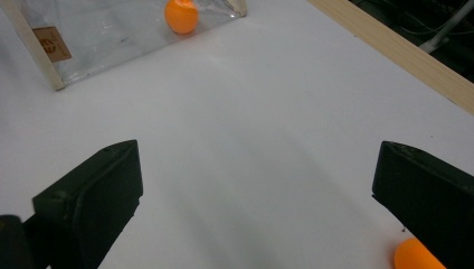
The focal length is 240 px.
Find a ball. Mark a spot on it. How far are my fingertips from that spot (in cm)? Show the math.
Where the fingertips would meet: pixel (255, 148), depth: about 11.2 cm
Ball: pixel (181, 17), depth: about 27.9 cm
Forward = object depth - fingertip depth = 27.9 - 11.2 = 16.7 cm
Right of the fingertips: about -7.2 cm
Down from the fingertips: about -14.1 cm
Total distance = sqrt(forward^2 + right^2 + down^2) = sqrt(16.7^2 + (-7.2)^2 + (-14.1)^2) = 23.0 cm
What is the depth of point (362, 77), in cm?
29.4
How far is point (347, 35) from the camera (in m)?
0.332
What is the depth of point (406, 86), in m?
0.292
